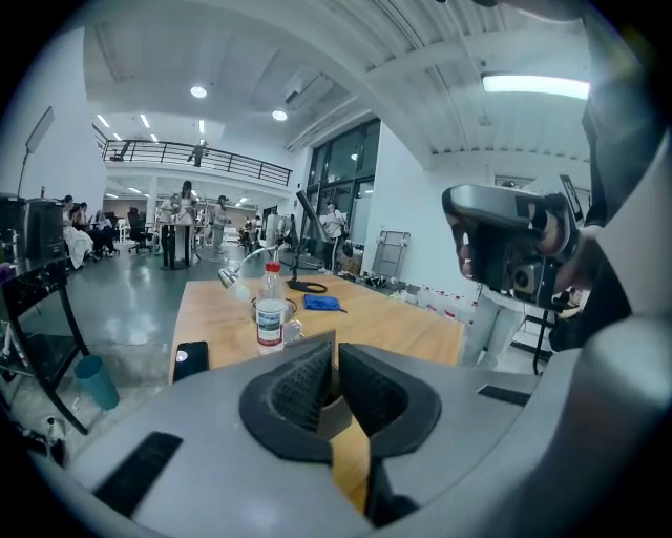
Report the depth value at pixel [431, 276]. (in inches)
98.2 in
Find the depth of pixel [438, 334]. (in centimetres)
52.2 cm
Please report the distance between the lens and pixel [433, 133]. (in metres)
1.770 m
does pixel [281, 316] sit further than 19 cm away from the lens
Yes
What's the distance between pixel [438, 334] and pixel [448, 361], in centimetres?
17.2 cm
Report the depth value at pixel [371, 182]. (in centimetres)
371.1 cm
